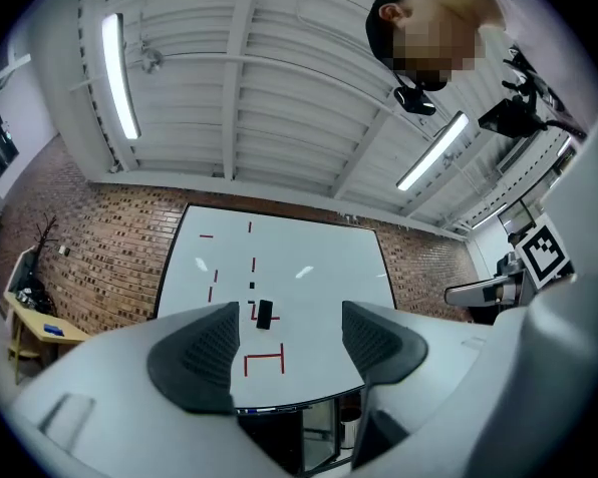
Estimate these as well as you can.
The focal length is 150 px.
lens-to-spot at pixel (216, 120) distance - 1.24 m.
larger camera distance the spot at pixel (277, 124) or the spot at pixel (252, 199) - The spot at pixel (252, 199).
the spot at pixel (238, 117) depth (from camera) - 1.26 m.
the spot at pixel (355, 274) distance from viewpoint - 0.80 m.
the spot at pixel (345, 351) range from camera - 0.59 m.
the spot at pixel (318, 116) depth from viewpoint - 1.32 m.
